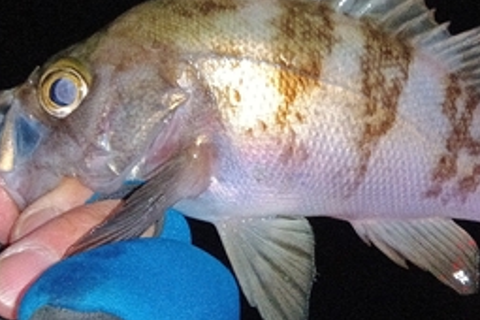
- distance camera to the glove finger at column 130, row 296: 23 cm
